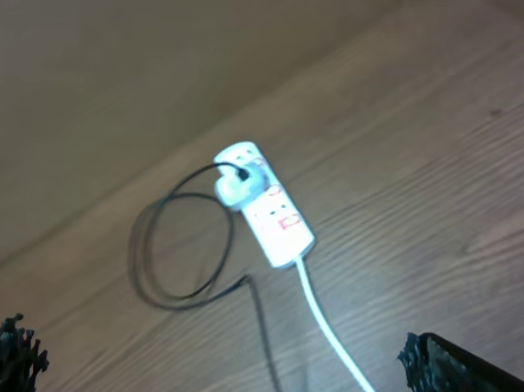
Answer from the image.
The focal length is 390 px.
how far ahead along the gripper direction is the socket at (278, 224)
Around 0.408 meters
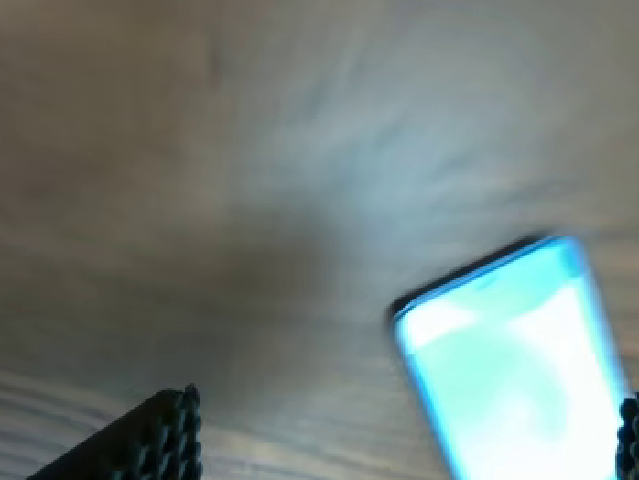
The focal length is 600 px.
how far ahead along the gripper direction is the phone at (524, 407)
Around 0.100 meters
